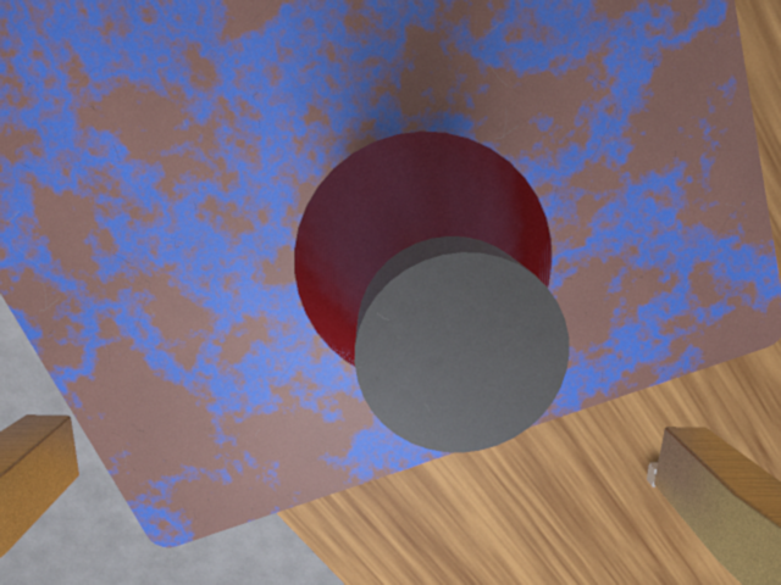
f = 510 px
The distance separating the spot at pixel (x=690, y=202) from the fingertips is 237mm.
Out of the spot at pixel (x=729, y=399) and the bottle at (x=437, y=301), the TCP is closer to the bottle at (x=437, y=301).
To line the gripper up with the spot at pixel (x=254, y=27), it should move 54mm left and 109mm up.
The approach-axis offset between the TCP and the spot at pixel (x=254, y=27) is 172mm.
